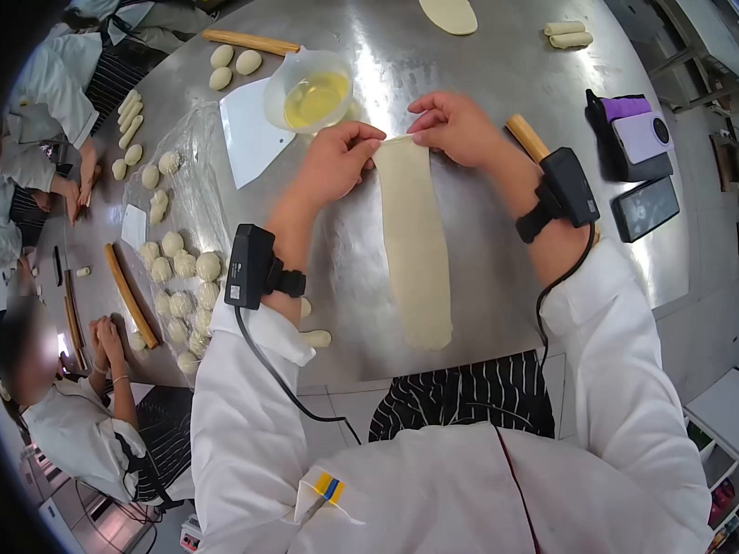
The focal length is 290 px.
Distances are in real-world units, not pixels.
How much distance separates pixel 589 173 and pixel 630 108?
169mm

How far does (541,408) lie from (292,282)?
17.30 inches

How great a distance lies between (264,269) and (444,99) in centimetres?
25.8

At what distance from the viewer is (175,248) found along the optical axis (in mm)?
418

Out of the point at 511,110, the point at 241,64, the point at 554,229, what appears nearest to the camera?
the point at 554,229

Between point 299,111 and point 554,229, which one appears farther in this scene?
point 299,111

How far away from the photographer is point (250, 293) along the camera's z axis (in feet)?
0.733

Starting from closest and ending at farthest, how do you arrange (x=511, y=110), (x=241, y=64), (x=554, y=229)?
(x=554, y=229) → (x=511, y=110) → (x=241, y=64)

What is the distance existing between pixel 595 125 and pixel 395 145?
0.330 m

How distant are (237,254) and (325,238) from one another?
0.605 ft

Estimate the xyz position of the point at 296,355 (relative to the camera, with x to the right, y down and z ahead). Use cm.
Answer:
(-7.2, 7.6, 26.3)

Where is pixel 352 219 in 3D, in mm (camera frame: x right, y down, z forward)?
(-24, -78, 385)

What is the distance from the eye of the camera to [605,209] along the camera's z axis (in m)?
0.314

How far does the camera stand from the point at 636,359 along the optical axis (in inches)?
5.86

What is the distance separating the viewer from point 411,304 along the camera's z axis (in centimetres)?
37.9

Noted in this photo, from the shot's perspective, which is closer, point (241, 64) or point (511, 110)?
point (511, 110)

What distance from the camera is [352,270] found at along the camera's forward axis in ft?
1.290

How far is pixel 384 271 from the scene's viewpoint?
383 millimetres

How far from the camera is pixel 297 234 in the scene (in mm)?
278

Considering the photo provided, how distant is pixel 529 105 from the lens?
1.026ft

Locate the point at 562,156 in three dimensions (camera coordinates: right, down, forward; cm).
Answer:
(16.7, -10.9, 19.2)

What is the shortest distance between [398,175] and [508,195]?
14.0 centimetres
